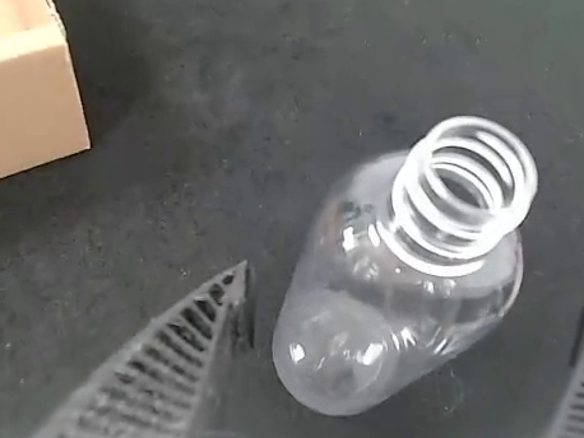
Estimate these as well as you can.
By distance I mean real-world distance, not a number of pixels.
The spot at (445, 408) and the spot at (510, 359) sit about 3 cm from each other.
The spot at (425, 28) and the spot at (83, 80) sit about 14 cm from each other.
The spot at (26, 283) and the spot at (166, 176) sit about 6 cm from each other.
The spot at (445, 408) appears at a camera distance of 18 cm.
